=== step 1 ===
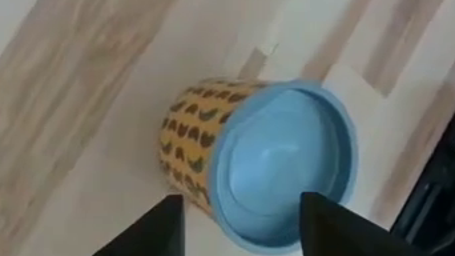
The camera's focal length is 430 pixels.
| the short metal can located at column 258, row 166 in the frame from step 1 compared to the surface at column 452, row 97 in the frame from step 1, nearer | The short metal can located at column 258, row 166 in the frame from step 1 |
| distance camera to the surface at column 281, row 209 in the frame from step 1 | 7.4 in |
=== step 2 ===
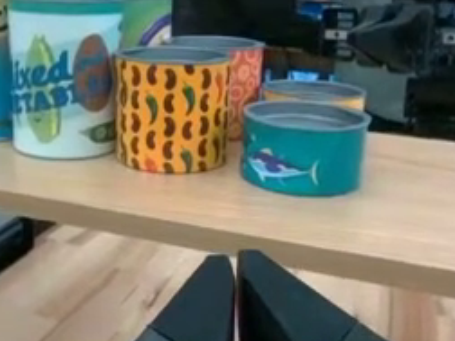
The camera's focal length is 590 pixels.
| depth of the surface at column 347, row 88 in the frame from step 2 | 15.1 in |
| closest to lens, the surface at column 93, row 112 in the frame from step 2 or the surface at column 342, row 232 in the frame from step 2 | The surface at column 342, row 232 in the frame from step 2 |
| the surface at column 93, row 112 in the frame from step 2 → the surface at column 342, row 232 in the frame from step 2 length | 5.7 in |
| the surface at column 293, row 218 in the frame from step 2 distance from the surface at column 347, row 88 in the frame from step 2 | 5.8 in |
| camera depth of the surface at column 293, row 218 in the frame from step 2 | 10.4 in |
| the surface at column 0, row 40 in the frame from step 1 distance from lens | 6.9 in |
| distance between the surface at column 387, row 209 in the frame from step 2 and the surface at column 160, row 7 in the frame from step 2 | 7.5 in |
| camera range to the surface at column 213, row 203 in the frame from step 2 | 10.8 in |
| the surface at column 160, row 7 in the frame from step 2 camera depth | 14.6 in |
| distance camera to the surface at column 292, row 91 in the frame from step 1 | 6.7 in |
